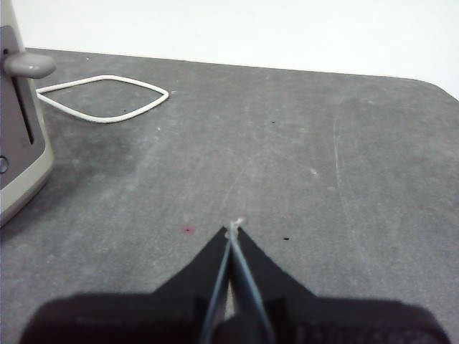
Input: Side offset from my fingertips to the button at [3, 163]?
Output: left: 17.8 cm
Input: In the left-right direction, how far is the toaster at [26, 153] from the fingers?
Output: left: 17.6 cm
